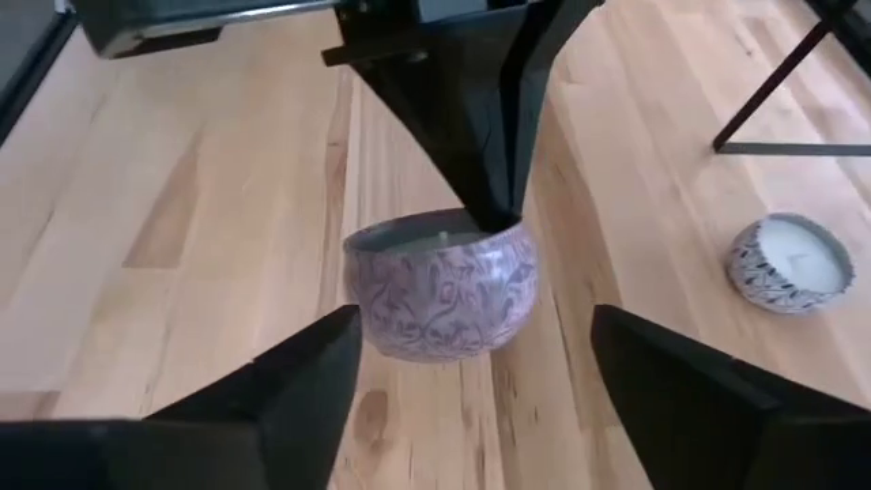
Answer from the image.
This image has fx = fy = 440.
**Lateral offset, tool tip to the small white candle at (x=796, y=251)? In inches, please. A rough figure will do. Leave out the unit. Count right as positive.**
+8

**How much more must the gripper move forward for its fingers to be level with the small white candle at (x=796, y=251)? In inches, please. A rough figure will do. Leave out the unit.**
6

